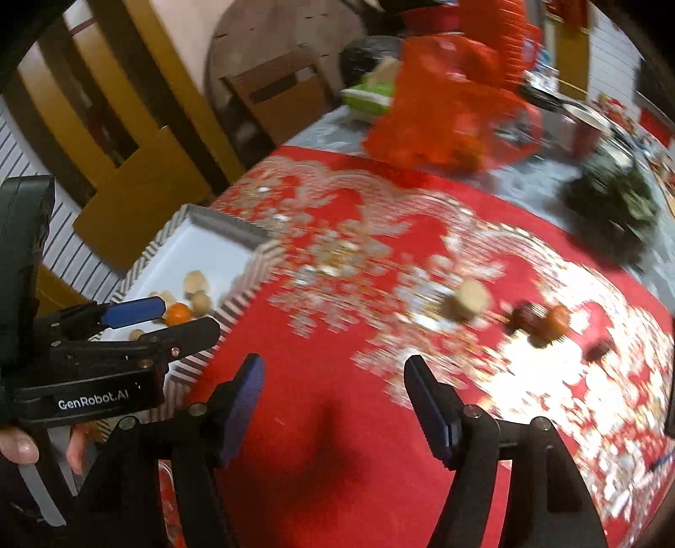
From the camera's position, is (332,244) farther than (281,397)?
Yes

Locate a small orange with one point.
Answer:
(557, 322)

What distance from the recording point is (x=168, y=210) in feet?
2.022

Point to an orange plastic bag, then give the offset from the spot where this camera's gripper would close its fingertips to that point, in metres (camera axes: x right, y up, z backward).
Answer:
[443,113], offset (0.107, 0.210, -0.064)

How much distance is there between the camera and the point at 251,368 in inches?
4.05

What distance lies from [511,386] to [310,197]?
31.1cm

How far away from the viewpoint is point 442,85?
0.182 metres

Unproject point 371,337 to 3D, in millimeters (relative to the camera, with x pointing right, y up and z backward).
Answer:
(32, -39, -212)

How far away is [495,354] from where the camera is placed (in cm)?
17.5

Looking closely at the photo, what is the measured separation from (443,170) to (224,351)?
1.136ft

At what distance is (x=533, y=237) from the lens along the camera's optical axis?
21.4 centimetres

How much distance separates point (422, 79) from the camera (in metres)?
0.197

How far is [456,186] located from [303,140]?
307 millimetres

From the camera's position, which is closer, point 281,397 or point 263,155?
point 281,397

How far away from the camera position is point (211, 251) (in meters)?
0.322

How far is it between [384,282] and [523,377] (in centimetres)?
15.2

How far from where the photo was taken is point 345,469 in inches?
6.36

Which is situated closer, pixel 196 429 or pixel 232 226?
pixel 196 429

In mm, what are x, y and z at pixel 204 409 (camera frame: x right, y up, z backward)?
(-45, -42, -76)
